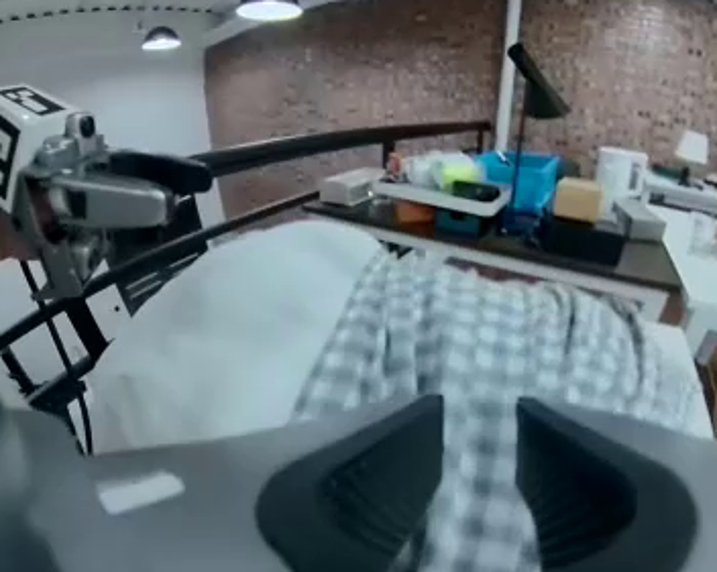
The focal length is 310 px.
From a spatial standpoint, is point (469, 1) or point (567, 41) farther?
point (469, 1)

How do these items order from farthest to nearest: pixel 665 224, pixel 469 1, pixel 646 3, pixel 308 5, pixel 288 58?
pixel 288 58 → pixel 308 5 → pixel 469 1 → pixel 646 3 → pixel 665 224

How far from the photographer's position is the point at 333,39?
3222 millimetres

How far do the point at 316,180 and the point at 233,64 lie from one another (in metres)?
2.772

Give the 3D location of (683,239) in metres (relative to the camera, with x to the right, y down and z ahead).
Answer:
(0.980, -0.125, 0.586)

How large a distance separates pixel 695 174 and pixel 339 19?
165.40 inches

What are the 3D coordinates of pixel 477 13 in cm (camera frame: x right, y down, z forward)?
(87.7, -252.7, 205.7)

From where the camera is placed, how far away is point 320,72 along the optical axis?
11.666 ft

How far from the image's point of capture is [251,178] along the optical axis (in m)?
5.486

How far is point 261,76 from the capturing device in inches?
169.90

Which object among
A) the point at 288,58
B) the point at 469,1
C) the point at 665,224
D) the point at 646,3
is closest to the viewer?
the point at 665,224

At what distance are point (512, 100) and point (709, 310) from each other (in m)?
2.555

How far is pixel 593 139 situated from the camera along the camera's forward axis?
1.892m

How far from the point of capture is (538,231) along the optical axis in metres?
0.718

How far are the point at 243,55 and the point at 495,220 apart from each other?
554.6 centimetres

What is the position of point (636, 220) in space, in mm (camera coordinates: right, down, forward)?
(771, -176, 614)

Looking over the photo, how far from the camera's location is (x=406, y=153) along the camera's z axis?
324.6 cm

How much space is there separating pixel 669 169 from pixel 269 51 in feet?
17.002

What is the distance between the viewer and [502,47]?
207.1 centimetres

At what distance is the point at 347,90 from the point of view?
3408 millimetres

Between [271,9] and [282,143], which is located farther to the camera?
[271,9]

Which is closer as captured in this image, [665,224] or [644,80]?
[665,224]

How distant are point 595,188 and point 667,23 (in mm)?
2510
